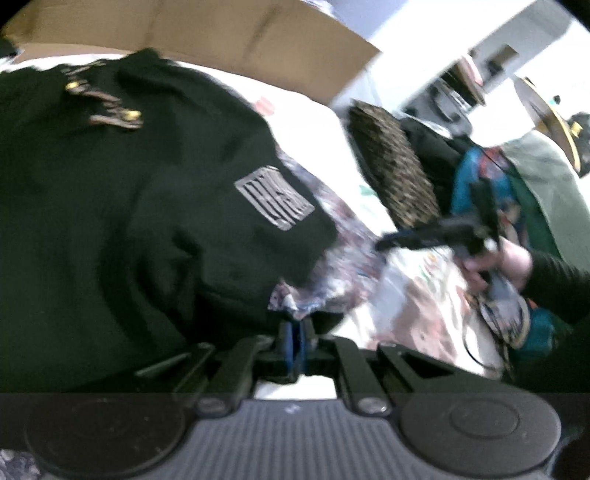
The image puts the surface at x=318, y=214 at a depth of 0.351 meters.
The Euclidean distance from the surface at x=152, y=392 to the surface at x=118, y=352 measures 0.135 meters.
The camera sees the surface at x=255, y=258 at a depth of 0.271 meters.
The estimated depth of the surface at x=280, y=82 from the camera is 0.532 meters.
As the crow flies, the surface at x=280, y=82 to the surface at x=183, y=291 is 0.546 meters.
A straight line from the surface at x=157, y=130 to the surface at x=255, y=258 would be 0.194 meters long.
